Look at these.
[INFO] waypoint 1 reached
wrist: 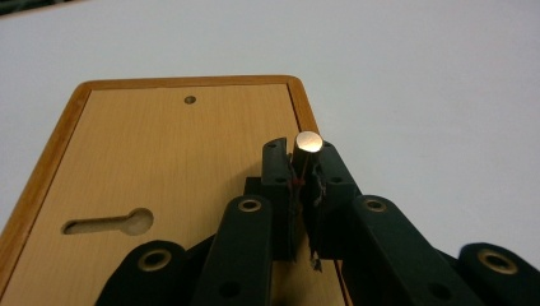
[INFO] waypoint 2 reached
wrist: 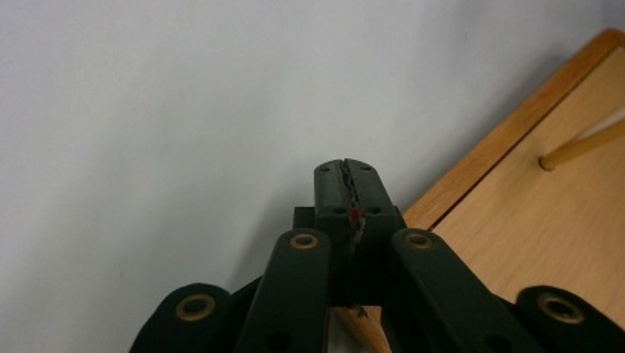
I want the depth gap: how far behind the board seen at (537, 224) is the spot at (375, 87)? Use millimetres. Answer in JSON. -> {"result_mm": 28}
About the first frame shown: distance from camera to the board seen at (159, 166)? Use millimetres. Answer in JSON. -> {"result_mm": 104}
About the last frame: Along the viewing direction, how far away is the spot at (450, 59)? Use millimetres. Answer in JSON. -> {"result_mm": 160}
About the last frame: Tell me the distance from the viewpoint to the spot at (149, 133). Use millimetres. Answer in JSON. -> {"result_mm": 131}
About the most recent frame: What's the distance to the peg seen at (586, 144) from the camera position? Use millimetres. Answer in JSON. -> {"result_mm": 107}
